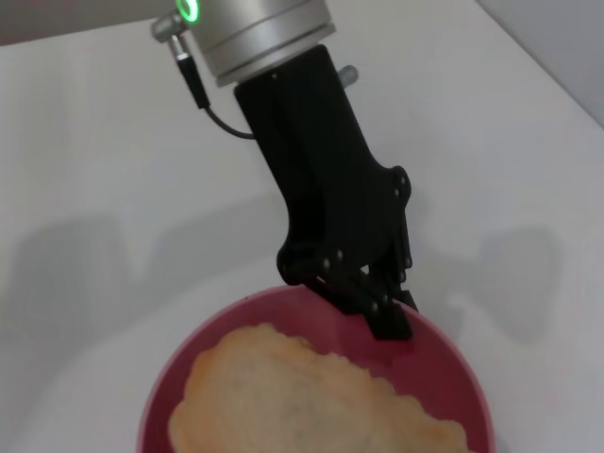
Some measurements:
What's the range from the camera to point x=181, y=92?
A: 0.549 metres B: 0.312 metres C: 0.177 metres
A: 0.549 metres
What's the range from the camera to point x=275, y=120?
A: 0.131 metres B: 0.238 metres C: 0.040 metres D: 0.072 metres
B: 0.238 metres
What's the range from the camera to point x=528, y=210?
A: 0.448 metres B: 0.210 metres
A: 0.448 metres
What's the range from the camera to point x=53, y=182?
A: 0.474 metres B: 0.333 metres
A: 0.474 metres
